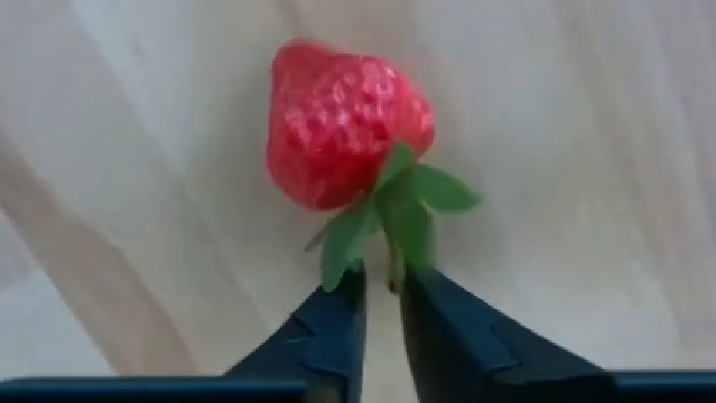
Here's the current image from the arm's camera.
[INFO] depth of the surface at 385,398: 12cm
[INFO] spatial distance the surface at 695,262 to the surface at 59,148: 15cm
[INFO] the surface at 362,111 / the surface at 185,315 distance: 7cm
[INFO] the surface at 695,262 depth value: 11cm
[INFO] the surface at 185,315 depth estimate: 12cm
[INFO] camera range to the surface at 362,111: 8cm
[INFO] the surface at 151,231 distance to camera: 11cm
